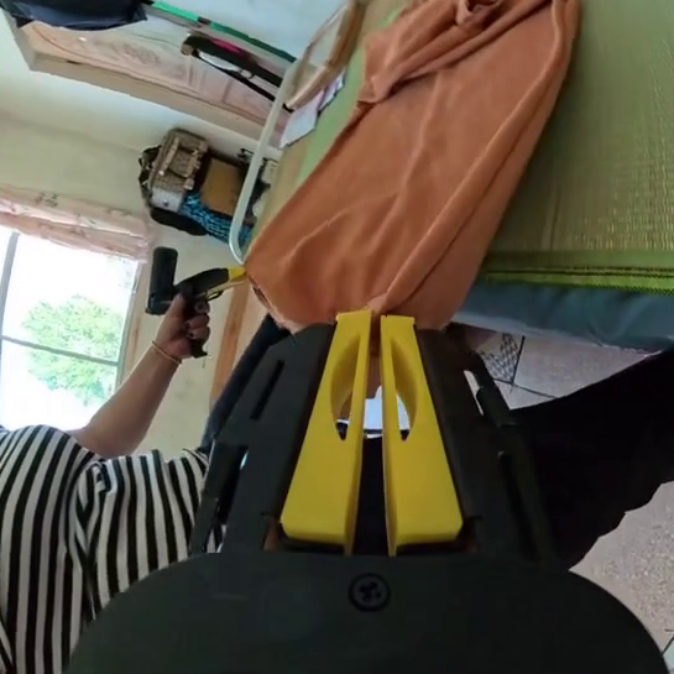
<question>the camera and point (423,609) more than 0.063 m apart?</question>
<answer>Nope</answer>
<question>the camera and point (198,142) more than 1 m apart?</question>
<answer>Yep</answer>
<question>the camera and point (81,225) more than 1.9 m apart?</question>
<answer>Yep</answer>
